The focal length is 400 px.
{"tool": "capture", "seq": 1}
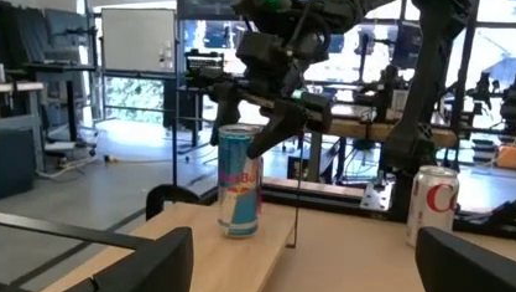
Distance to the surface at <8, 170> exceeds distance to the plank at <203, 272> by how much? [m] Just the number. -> 1.86
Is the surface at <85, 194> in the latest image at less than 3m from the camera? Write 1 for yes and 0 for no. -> 1
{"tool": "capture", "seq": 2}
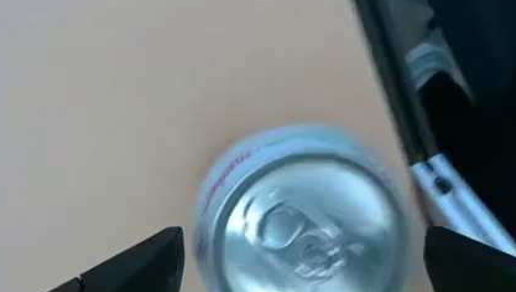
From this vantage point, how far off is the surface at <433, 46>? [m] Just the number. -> 0.28
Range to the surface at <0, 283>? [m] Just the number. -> 0.22
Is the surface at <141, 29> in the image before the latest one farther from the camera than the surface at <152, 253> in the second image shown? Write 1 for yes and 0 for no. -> 1
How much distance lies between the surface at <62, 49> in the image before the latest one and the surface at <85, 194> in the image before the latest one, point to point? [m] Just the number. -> 1.06
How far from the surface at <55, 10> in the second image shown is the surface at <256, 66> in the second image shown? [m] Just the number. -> 0.12
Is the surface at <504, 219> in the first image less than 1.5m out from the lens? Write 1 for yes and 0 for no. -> 1
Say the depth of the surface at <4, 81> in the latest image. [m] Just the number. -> 0.22
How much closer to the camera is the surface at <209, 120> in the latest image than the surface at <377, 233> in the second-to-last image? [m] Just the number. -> 0.43
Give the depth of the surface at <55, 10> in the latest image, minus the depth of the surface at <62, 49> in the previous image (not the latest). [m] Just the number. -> -2.56
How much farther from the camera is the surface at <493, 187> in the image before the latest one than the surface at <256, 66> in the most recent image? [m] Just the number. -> 2.39
